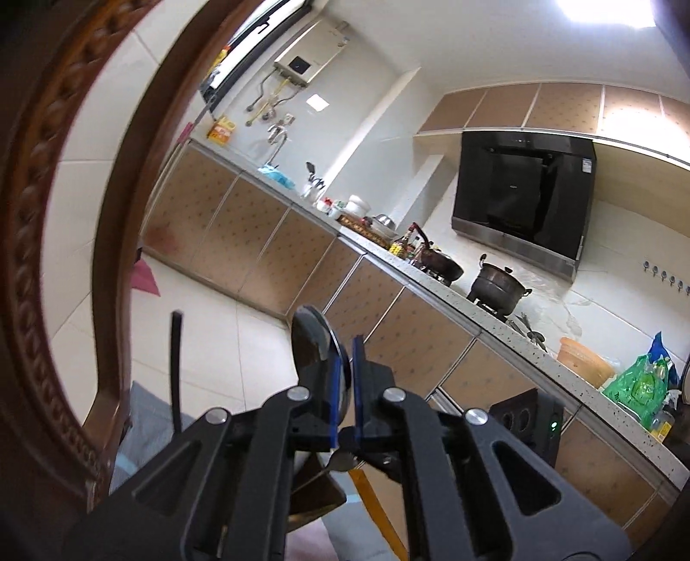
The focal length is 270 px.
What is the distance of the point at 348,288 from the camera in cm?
137.1

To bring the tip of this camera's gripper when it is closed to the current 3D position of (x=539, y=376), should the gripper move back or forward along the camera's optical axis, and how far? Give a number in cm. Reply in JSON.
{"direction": "forward", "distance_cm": 37.9}

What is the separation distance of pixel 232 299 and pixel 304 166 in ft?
3.652

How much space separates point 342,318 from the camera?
4.233ft

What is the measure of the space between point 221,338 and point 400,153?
1761 mm

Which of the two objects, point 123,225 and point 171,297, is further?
point 171,297

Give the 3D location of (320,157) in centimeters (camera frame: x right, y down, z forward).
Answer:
(-18.9, -91.0, 192.3)

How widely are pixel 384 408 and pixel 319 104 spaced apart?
2.180 m

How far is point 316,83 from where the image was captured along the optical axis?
1.682 metres

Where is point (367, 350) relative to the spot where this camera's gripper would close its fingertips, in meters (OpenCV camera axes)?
(0.091, 0.277, 0.926)

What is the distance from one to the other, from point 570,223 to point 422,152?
135.8 cm

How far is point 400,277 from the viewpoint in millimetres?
1107

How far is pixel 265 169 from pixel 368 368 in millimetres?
1664

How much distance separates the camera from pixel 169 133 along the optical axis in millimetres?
128

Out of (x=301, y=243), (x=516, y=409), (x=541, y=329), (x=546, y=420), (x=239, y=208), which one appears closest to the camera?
(x=546, y=420)

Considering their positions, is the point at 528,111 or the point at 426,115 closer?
the point at 528,111

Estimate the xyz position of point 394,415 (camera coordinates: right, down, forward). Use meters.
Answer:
(0.016, 0.044, 0.074)

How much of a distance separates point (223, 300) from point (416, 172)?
1.715 metres

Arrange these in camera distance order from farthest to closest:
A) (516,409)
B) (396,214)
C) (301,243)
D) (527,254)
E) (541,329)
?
1. (396,214)
2. (301,243)
3. (527,254)
4. (541,329)
5. (516,409)

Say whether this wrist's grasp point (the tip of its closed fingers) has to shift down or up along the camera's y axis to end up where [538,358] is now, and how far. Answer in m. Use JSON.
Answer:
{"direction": "down", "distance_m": 0.182}

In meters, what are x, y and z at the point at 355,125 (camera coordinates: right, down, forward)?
(0.083, -1.205, 1.918)

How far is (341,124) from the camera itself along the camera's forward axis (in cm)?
187.9

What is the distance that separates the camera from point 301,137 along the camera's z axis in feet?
5.983

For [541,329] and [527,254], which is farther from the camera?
[527,254]

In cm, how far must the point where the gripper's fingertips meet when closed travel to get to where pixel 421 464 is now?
8.4

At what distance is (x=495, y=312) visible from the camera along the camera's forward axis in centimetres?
100.1

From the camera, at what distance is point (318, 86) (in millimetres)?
1701
